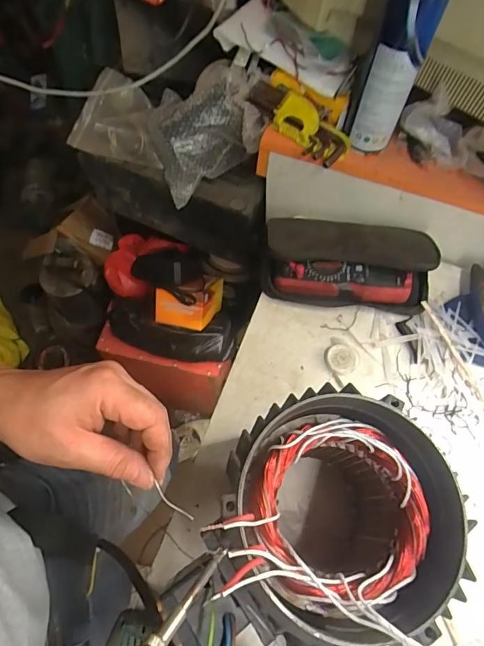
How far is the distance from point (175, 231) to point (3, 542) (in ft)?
1.96

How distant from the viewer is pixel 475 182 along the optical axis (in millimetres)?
554

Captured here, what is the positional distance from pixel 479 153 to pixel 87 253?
89.6 centimetres

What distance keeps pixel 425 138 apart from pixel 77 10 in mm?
766

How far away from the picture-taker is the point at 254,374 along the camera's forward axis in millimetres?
540

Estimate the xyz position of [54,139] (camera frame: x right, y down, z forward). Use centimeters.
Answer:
(-70.1, -68.6, 152.1)

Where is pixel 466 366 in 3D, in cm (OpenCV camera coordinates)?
(30.3, 5.9, 55.1)

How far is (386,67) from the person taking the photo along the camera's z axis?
1.524 ft

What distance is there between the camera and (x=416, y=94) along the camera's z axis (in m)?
0.52

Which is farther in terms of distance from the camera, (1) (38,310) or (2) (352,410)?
(1) (38,310)

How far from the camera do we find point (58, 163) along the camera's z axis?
140.0 centimetres

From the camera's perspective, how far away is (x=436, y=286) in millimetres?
607

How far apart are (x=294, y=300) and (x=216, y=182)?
26.4cm

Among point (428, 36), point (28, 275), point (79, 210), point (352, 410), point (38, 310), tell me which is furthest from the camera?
point (28, 275)

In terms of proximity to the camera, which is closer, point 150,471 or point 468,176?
point 150,471

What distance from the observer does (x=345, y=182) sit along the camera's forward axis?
573 millimetres

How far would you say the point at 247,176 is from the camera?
27.13 inches

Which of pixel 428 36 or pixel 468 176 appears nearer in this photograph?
pixel 428 36

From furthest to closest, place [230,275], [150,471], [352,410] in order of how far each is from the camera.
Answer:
1. [230,275]
2. [352,410]
3. [150,471]

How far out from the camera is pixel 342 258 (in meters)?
0.56

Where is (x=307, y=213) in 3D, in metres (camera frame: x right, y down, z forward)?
(0.103, -0.171, 0.636)

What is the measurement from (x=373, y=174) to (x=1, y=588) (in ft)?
1.95

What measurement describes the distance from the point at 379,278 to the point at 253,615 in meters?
0.42
